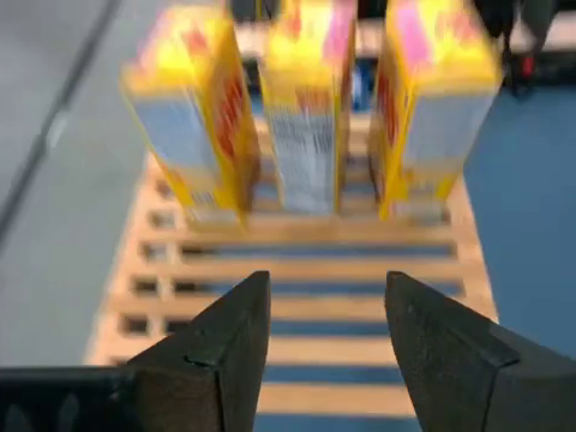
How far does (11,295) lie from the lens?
1.368 meters

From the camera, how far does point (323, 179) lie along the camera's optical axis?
23.7cm

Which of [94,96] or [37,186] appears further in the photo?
[94,96]

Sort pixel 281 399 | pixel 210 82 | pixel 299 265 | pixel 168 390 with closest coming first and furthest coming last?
pixel 168 390 → pixel 210 82 → pixel 281 399 → pixel 299 265

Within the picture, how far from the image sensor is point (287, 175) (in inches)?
9.53

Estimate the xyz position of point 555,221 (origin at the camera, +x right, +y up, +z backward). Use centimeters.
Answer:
(31.7, -0.6, -45.2)

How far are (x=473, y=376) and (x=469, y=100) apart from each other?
0.152 metres

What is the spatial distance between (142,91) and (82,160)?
1.719 meters

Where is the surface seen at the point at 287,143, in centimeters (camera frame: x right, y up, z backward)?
(0.0, 4.0, -21.7)

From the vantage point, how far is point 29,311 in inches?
52.27

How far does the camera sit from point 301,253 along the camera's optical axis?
10.54 inches

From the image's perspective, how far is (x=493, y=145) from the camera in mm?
520

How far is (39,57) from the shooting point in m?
2.136

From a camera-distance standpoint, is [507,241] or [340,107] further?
[507,241]

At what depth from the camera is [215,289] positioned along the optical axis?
10.26 inches

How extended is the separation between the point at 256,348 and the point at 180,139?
0.151 meters

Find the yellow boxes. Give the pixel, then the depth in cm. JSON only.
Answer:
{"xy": [304, 108], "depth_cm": 19.5}

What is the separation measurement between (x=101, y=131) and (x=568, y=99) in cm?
175.8
